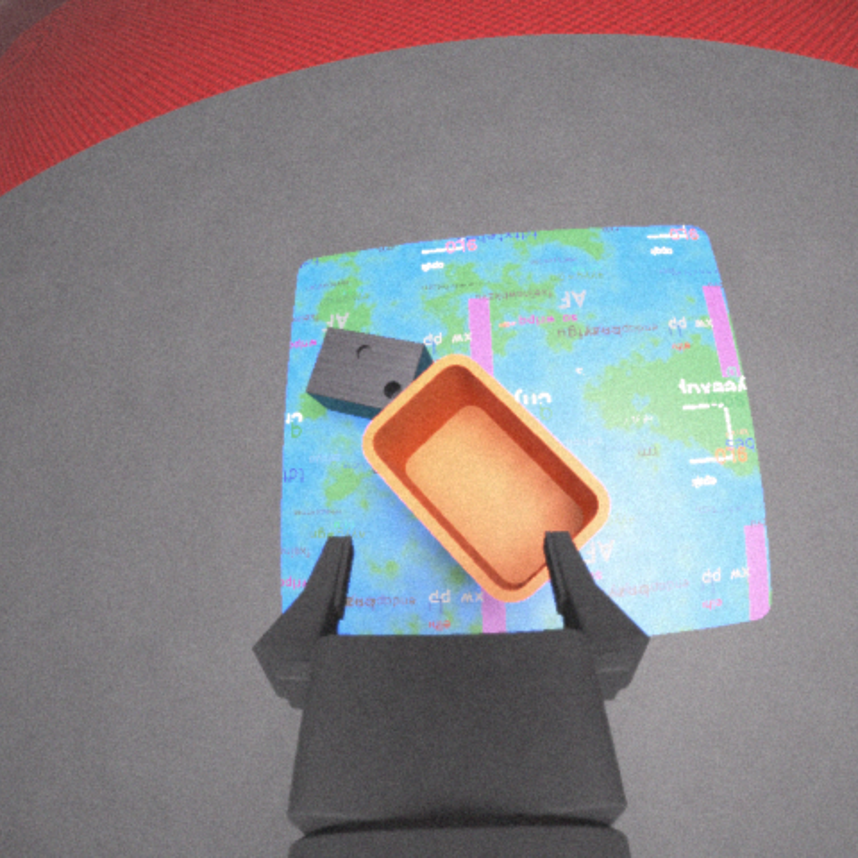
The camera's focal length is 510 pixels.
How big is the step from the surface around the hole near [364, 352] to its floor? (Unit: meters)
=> 0.005 m
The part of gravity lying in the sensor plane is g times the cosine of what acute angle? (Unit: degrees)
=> 72 degrees
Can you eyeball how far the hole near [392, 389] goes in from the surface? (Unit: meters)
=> 0.019 m
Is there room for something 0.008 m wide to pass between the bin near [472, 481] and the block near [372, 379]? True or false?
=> false
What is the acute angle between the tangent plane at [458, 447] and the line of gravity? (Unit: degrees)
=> 90 degrees
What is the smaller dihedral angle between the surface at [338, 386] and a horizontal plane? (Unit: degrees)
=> 1 degree
